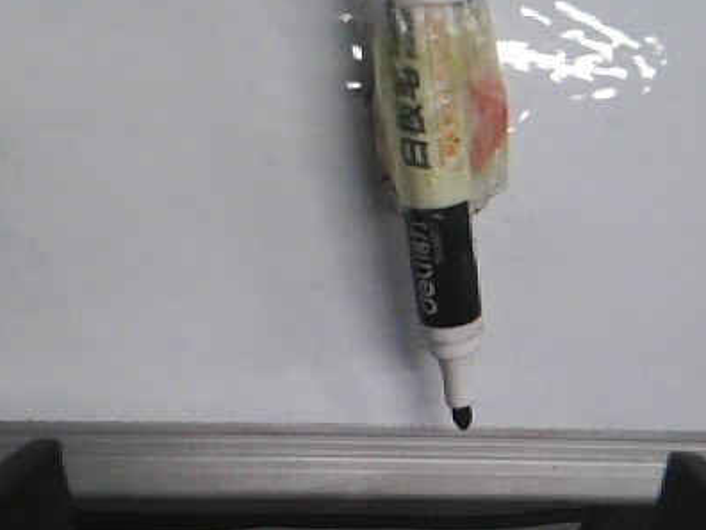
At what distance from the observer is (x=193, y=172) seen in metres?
0.199

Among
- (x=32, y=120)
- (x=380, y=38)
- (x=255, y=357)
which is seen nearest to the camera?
(x=380, y=38)

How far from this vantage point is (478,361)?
220mm

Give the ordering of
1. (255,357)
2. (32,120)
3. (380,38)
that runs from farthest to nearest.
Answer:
(255,357), (32,120), (380,38)

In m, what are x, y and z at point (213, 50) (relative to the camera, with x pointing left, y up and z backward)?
(0.030, 0.046, -0.191)

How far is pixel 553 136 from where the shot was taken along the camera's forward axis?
0.202 meters

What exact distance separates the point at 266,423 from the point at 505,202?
81 mm

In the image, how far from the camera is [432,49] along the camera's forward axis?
167 millimetres

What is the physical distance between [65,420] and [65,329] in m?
0.024

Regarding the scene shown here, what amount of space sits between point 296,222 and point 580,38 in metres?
0.076

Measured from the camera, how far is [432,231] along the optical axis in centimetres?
18.1

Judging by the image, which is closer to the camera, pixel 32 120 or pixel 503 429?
pixel 32 120

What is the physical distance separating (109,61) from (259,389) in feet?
0.277

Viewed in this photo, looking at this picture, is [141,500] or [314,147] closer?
[314,147]

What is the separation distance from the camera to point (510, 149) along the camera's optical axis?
0.203m

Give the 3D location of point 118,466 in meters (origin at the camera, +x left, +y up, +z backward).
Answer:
(0.057, -0.049, -0.218)

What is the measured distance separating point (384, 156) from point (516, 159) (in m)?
0.035

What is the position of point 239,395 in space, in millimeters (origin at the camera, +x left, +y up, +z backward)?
(28, -32, -218)

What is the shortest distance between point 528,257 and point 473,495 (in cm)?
6.3

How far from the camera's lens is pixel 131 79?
0.191 metres

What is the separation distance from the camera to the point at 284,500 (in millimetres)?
223

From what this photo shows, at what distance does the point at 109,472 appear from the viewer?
8.58 inches

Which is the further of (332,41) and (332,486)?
(332,486)
